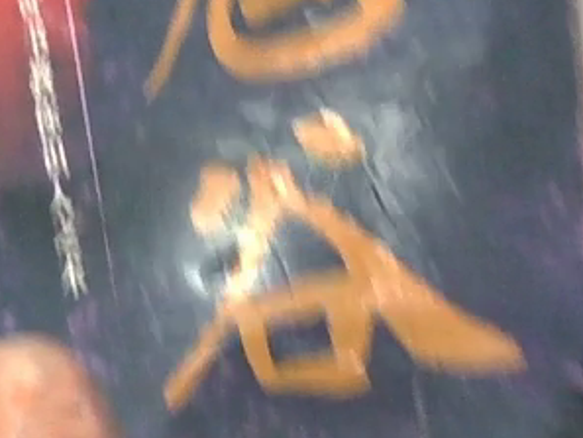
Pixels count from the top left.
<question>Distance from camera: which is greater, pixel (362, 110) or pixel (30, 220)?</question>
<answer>That would be pixel (30, 220).</answer>
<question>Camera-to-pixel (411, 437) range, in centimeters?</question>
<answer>Depth: 9.2 cm.</answer>
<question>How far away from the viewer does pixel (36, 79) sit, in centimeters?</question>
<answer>About 11.3 cm from the camera.</answer>
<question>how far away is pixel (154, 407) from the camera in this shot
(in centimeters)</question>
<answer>That's 10.9 cm.</answer>
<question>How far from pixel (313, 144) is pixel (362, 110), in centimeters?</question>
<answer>Roughly 0.7 cm in a straight line.</answer>
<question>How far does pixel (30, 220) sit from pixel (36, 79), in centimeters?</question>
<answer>Around 2.1 cm, point to point.</answer>
